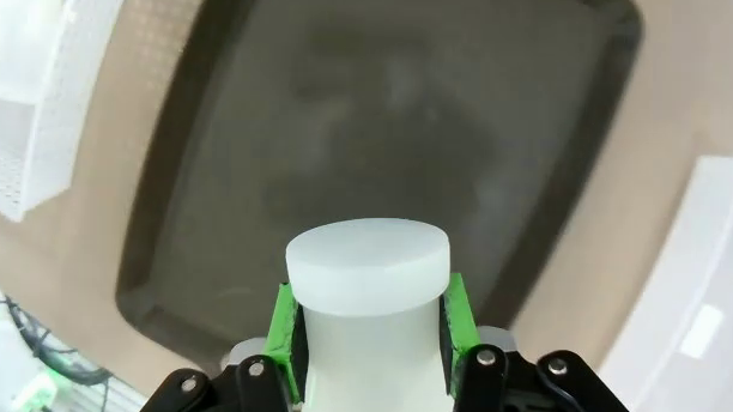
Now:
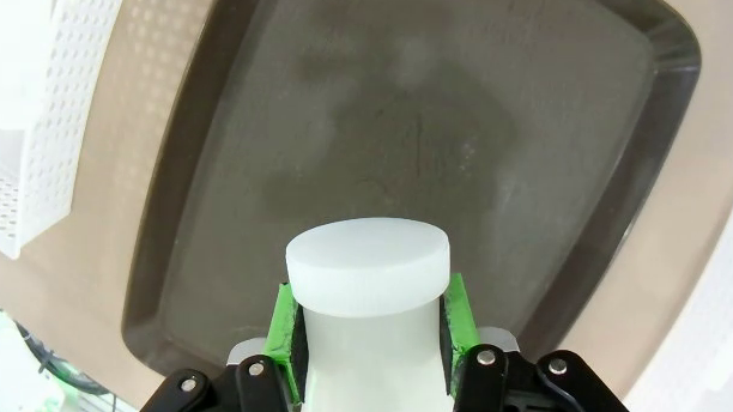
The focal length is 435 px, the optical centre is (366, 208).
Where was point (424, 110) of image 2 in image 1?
[391, 81]
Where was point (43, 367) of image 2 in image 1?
[36, 355]
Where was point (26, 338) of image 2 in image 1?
[21, 328]
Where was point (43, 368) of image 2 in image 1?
[36, 356]
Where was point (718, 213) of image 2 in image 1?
[677, 175]
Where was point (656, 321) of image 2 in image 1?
[625, 282]
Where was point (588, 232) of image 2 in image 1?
[548, 191]
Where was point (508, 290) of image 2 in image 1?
[475, 247]
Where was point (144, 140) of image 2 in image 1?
[142, 116]
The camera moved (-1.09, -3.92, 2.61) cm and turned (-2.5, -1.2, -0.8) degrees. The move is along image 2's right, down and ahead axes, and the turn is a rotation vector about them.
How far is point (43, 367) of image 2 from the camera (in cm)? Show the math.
Match in image 1: (36, 355)
Lens distortion: too large to triangulate
Depth: about 50.0 cm
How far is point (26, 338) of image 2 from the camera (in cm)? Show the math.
Match in image 1: (21, 328)
Lens distortion: too large to triangulate
Depth: about 49.2 cm
